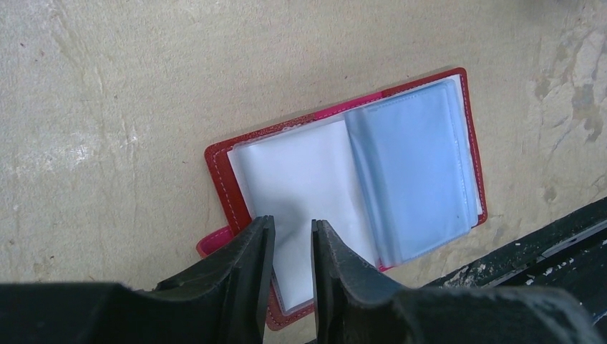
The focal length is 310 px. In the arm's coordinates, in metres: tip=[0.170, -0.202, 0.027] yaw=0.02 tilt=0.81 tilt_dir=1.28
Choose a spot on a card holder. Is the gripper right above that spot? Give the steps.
Card holder: at (361, 154)
Where the gripper would land: (285, 219)
Error right in the picture ~ 0.041 m
Error up in the picture ~ 0.033 m
Picture right, in the arm's axes = (cos(yaw), sin(yaw)) = (cos(0.02), sin(0.02)) = (1.000, 0.020)
Picture up, in the arm's axes = (-sin(yaw), cos(yaw)) = (-0.020, 1.000)
Move = error right * picture right + error up * picture up = 0.041 * (1.000, 0.020) + 0.033 * (-0.020, 1.000) = (0.040, 0.034) m
New position = tip + move = (0.170, -0.202) + (0.040, 0.034) = (0.210, -0.168) m
Length of the move = sqrt(0.040**2 + 0.034**2) = 0.052 m
Lined up (within 0.02 m)? 0.052 >= 0.02, so no
